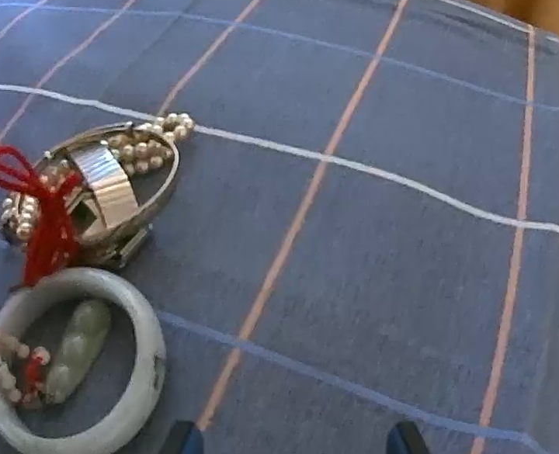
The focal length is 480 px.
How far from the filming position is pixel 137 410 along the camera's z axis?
0.14 meters

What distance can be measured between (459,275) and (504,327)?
0.03 metres

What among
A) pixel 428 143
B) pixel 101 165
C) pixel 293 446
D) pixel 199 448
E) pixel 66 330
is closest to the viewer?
pixel 199 448

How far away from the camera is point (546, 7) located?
1.756 feet

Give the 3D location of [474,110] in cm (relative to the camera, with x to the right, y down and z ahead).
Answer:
(10.2, -6.5, 23.3)

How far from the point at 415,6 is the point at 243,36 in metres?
0.12

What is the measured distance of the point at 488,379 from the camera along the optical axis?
5.98 inches

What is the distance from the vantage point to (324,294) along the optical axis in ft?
0.57

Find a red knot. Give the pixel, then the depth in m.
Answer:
(53, 227), 0.163 m

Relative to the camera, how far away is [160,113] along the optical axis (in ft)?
0.77

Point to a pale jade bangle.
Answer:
[140,396]

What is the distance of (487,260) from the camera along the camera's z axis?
0.18 meters

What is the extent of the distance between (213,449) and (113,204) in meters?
0.10

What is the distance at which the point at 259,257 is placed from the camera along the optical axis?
0.18 metres

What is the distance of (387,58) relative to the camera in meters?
0.26

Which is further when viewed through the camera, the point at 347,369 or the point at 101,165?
the point at 101,165

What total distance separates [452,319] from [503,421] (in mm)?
42

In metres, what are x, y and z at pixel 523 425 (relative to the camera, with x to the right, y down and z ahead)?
(0.087, 0.067, 0.142)

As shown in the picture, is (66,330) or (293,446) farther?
(66,330)

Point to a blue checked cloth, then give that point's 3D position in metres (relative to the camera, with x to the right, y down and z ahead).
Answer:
(456, 251), at (0.071, 0.008, 0.183)
